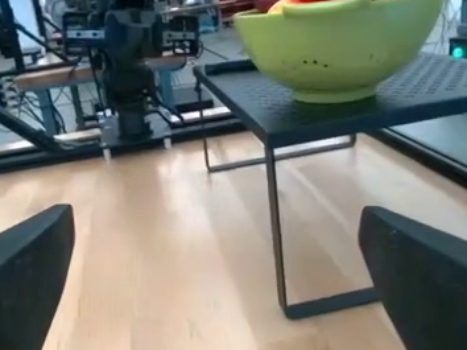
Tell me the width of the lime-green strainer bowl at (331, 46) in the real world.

about 116 mm

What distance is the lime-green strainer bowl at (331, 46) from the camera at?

about 273 mm

